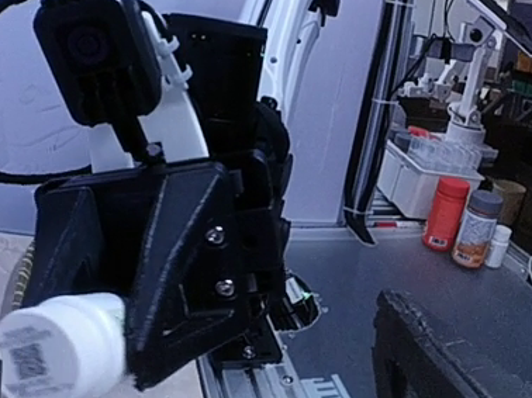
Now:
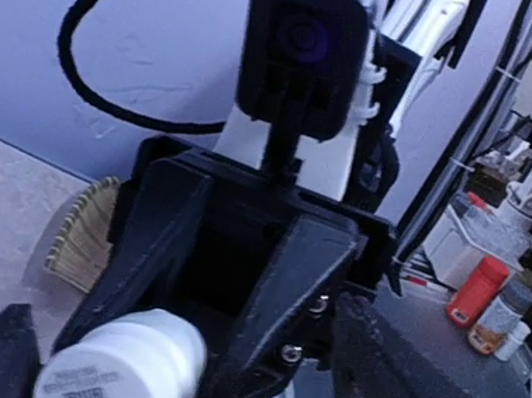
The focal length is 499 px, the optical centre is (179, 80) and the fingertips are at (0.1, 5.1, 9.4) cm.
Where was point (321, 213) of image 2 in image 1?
[186, 168]
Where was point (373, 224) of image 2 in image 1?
[239, 157]
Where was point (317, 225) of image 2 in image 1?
[183, 177]
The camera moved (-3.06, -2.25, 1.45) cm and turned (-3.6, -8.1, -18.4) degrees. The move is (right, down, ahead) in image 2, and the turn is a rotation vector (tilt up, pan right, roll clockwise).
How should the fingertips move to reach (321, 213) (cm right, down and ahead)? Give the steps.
Match in image 1: (186, 168)
Lens distortion: too large to triangulate
Depth ~ 15.1 cm
Right of the camera ~ 4.5 cm
Down from the camera ~ 4.2 cm
Offset = (right, down, depth) - fingertips = (4.5, 4.2, 15.1) - (0.1, 5.1, 9.4) = (4.4, -0.9, 5.7) cm
Between the fingers? no
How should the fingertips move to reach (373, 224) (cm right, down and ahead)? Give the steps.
Match in image 1: (239, 157)
Lens distortion: too large to triangulate
Depth ~ 15.7 cm
Right of the camera ~ 6.7 cm
Down from the camera ~ 4.9 cm
Offset = (right, down, depth) - fingertips = (6.7, 4.9, 15.7) - (0.1, 5.1, 9.4) = (6.6, -0.2, 6.3) cm
Between the fingers? no
